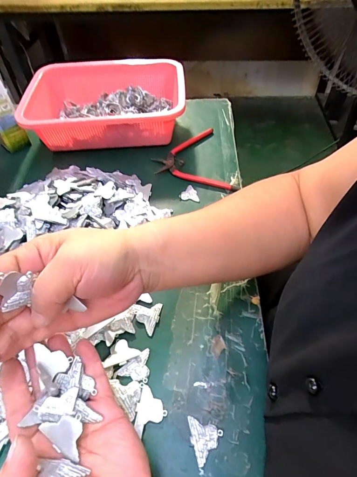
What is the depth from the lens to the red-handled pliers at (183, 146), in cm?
49.7
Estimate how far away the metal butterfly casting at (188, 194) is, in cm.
44.4
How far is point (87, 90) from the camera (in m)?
0.491
